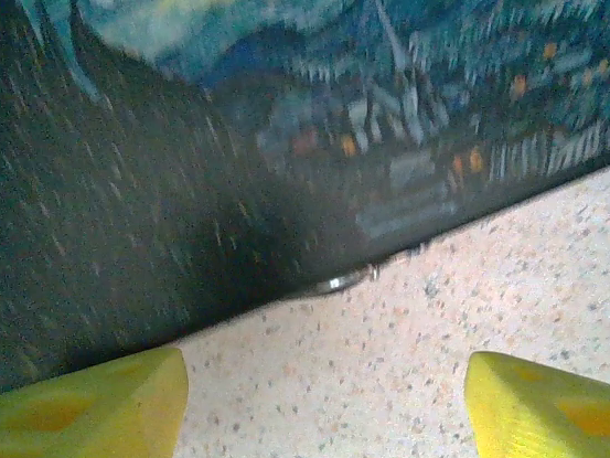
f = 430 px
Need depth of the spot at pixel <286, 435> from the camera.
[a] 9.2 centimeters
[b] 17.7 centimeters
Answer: [b]
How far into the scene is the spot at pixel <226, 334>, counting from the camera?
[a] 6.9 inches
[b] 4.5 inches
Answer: [a]
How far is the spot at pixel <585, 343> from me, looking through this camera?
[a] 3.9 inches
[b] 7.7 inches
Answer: [b]
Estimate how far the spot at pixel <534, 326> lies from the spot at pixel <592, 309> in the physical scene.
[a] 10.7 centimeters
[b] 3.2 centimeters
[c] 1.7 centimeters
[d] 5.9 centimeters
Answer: [b]
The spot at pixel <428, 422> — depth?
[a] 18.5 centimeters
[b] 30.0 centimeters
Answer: [a]
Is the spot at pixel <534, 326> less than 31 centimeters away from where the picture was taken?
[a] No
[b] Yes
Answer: [b]
